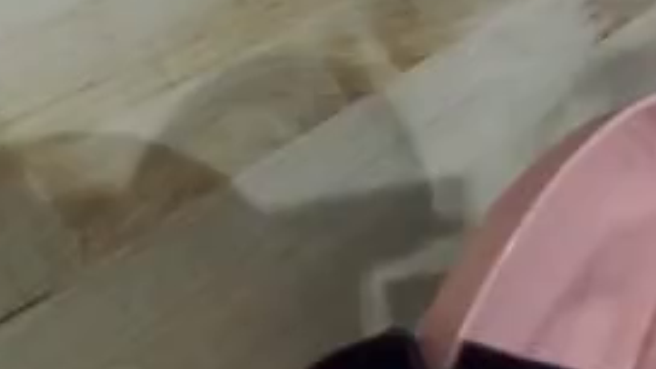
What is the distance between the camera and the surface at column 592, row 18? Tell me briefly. The depth of the surface at column 592, row 18 is 52.8 cm.
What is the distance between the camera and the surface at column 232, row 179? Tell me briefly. The depth of the surface at column 232, row 179 is 38.4 cm.
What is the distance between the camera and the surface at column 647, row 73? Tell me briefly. The depth of the surface at column 647, row 73 is 56.2 cm.
